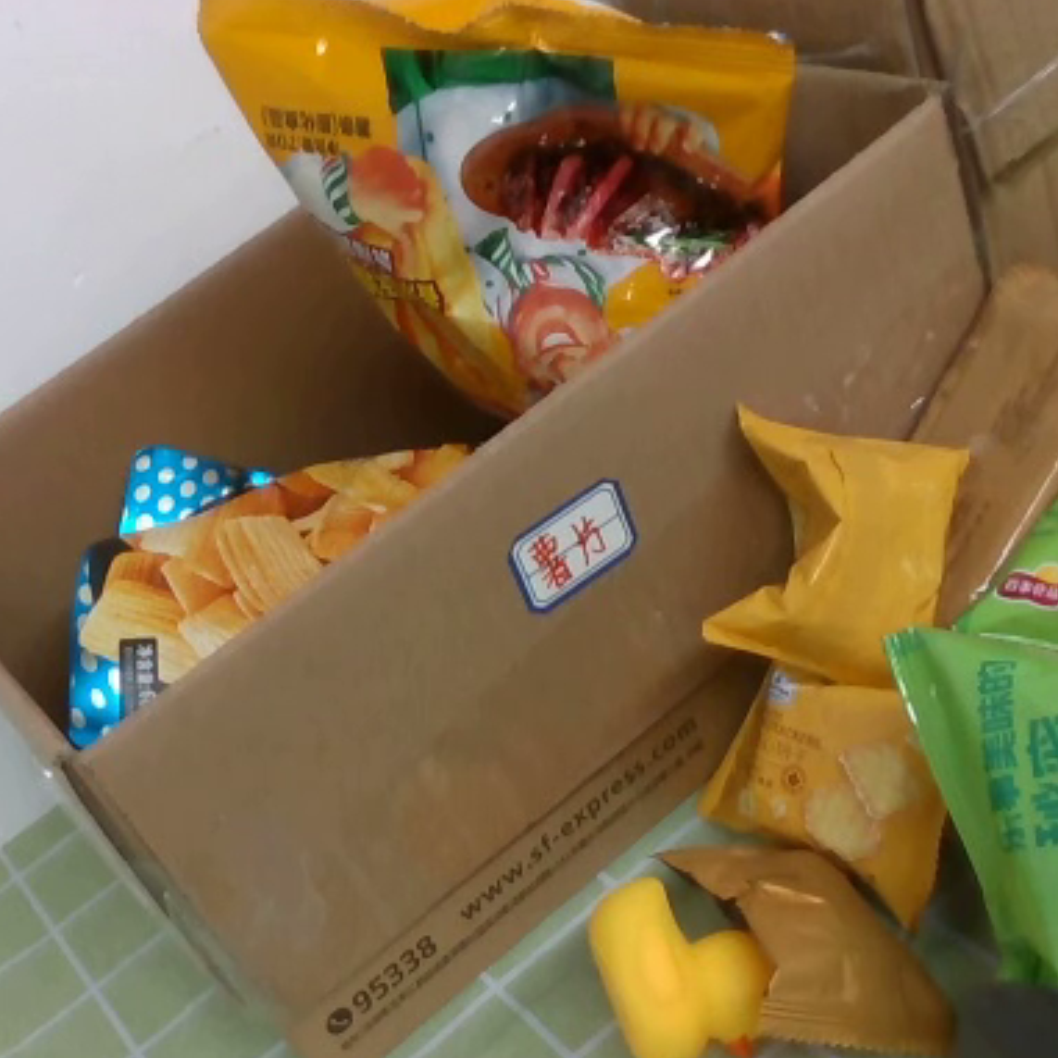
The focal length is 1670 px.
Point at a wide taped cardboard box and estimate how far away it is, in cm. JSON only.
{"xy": [409, 765], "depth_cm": 44.6}
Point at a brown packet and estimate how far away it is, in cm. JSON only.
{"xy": [1056, 356], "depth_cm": 47.5}
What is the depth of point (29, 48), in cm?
54.3
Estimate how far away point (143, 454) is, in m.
0.594
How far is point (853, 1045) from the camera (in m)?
0.419
